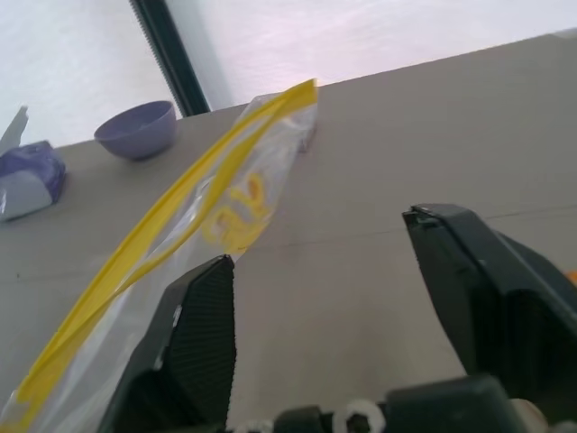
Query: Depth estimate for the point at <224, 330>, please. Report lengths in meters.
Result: Approx. 0.088 meters
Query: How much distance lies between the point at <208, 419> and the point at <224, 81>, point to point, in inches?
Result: Approx. 30.3 inches
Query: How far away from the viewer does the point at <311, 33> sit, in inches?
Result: Approx. 26.1 inches
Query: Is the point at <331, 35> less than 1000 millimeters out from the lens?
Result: Yes
